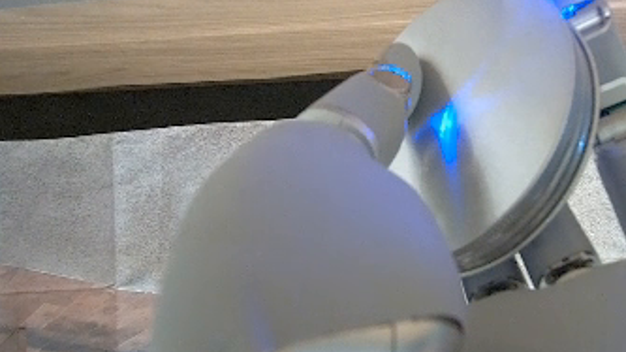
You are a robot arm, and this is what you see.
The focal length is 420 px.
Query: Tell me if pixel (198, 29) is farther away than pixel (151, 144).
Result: No
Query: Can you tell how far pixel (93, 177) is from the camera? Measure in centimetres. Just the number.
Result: 63.7
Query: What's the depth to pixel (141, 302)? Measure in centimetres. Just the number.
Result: 60.5
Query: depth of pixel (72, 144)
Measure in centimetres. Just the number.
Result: 65.1
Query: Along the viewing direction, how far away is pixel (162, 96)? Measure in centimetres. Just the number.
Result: 65.6
